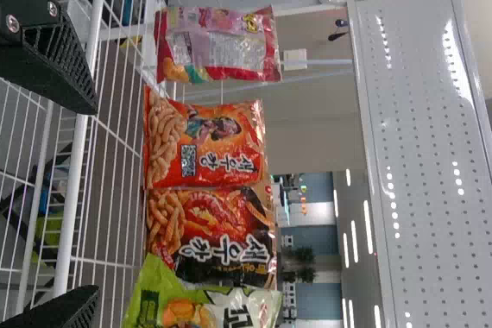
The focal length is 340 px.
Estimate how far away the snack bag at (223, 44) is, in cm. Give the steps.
Physical size ≈ 21.3 cm
Opposite edges: (157, 45), (277, 44)
Size in pixels = √((277 - 157)² + (45 - 44)²) = 120 px
Depth = focal length × physical size / size in pixels = 340 × 21.3 / 120 = 60.4 cm
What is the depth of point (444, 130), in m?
0.543
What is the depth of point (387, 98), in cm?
57.3
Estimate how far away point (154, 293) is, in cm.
43.1
